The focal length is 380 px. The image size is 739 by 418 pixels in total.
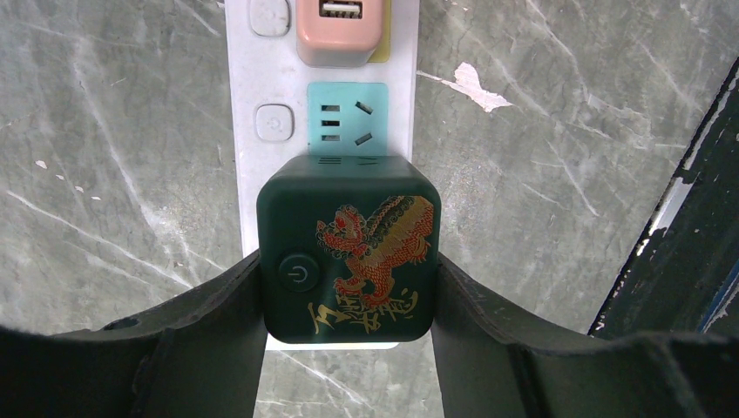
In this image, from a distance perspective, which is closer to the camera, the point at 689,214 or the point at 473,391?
the point at 473,391

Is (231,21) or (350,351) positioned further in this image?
(350,351)

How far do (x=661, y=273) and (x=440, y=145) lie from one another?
15.5 cm

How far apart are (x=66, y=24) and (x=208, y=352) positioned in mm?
182

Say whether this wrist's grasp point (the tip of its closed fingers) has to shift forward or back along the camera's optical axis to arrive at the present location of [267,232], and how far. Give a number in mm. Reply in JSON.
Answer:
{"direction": "back", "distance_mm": 38}

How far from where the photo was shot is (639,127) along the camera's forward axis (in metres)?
0.197

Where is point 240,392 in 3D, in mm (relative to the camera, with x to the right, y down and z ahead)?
(-36, 51, 105)

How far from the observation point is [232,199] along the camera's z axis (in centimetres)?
19.9

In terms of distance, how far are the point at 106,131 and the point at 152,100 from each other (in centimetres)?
2.9

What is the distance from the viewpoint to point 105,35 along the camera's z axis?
0.175 meters

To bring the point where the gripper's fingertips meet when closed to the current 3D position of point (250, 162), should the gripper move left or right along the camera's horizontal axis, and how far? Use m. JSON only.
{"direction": "left", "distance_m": 0.045}

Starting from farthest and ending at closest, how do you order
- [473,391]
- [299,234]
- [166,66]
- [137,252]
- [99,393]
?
1. [137,252]
2. [166,66]
3. [299,234]
4. [473,391]
5. [99,393]

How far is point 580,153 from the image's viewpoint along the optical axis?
20.0 cm

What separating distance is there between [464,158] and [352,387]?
156 millimetres

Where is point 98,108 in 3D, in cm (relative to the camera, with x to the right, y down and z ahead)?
(-13.4, -5.1, 18.4)

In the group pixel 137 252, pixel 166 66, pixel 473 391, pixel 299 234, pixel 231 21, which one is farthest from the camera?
pixel 137 252

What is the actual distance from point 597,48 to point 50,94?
0.270 m

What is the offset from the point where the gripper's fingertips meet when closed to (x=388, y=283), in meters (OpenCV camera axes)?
(0.012, 0.005, -0.033)

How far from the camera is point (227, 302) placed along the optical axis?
9.3 cm

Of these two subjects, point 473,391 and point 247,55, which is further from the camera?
point 247,55

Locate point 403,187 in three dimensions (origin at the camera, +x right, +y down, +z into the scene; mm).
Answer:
(10, -7, 111)

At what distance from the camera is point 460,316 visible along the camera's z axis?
0.320 feet

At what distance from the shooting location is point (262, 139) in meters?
0.160

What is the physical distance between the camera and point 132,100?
0.184m

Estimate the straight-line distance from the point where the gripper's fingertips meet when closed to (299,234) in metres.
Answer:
0.041

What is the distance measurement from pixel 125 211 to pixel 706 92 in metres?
0.312

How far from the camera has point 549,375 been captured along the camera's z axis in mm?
51
